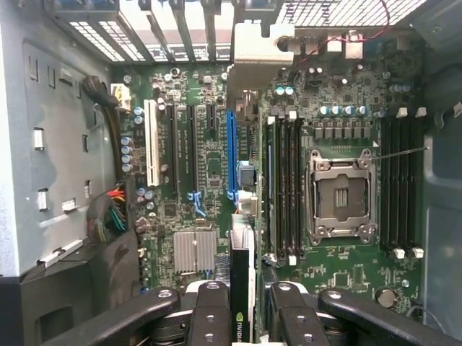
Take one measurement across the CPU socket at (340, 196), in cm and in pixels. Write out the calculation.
True size ≈ 8.4 cm
Edges: (339, 158), (342, 236)
Size in pixels = √((342 - 339)² + (236 - 158)²) = 78 px
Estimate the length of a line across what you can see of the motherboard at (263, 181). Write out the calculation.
True size ≈ 30.5 cm
Edges: (137, 187), (421, 174)
Size in pixels = √((421 - 137)² + (187 - 174)²) = 284 px
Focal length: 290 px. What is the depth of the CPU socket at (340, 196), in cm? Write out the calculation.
Depth = focal length · true size / size in pixels = 290 · 8.4 / 78 = 31.2 cm
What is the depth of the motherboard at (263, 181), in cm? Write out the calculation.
Depth = focal length · true size / size in pixels = 290 · 30.5 / 284 = 31.1 cm
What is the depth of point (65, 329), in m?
0.18
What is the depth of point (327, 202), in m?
0.30
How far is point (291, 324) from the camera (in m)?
0.08
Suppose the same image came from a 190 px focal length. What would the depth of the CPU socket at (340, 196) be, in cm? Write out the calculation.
Depth = focal length · true size / size in pixels = 190 · 8.4 / 78 = 20.5 cm
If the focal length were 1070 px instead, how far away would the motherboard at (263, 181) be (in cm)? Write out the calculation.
Depth = focal length · true size / size in pixels = 1070 · 30.5 / 284 = 114.9 cm
